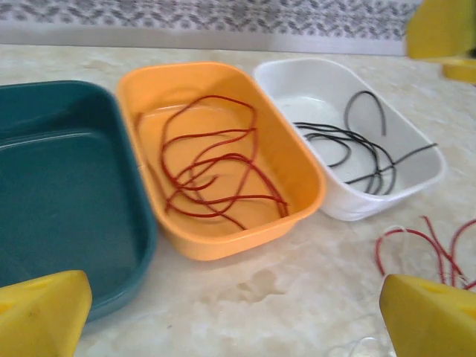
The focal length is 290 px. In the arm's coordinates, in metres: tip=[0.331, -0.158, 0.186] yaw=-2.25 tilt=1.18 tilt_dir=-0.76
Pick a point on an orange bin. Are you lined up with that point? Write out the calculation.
Orange bin: at (152, 93)
Spot straight below the gripper: below the image
Error right in the image: about -0.081 m
Error up in the image: about 0.290 m
Image right, in the arm's axes = (cos(yaw), sin(yaw)) = (cos(-2.25), sin(-2.25)) = (-0.628, -0.778)
Image up, in the arm's axes = (-sin(yaw), cos(yaw)) = (0.778, -0.628)
Move = error right * image right + error up * image up = -0.081 * (-0.628, -0.778) + 0.290 * (0.778, -0.628) = (0.276, -0.119) m
Target = tip + move = (0.331, -0.158) + (0.276, -0.119) = (0.607, -0.277) m
Distance to move = sqrt(0.276^2 + (-0.119)^2) = 0.301 m
Lined up (within 0.02 m)? 0.301 >= 0.02, so no
